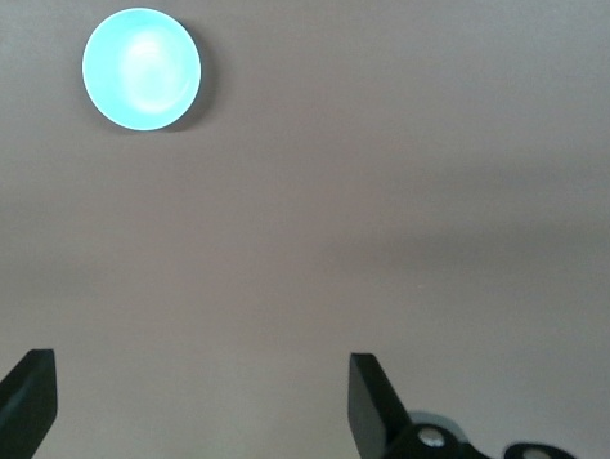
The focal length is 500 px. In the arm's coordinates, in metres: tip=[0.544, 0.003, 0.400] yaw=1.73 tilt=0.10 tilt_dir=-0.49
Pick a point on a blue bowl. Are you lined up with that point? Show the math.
Blue bowl: at (140, 58)
Spot straight below the gripper: (249, 165)
Offset right in the image ≈ -0.115 m
Offset up in the image ≈ 0.117 m
Image right, in the arm's axes = (cos(yaw), sin(yaw)) = (cos(1.73), sin(1.73)) = (-0.159, 0.987)
Image up, in the arm's axes = (-sin(yaw), cos(yaw)) = (-0.987, -0.159)
Move = offset right × image right + offset up × image up = -0.115 × (-0.159, 0.987) + 0.117 × (-0.987, -0.159) = (-0.097, -0.132) m
Goal = tip + move = (0.544, 0.003) + (-0.097, -0.132) = (0.447, -0.129) m
Length of the move = √((-0.097)² + (-0.132)²) = 0.164 m
Lined up (within 0.02 m)? 0.164 ≥ 0.02, so no
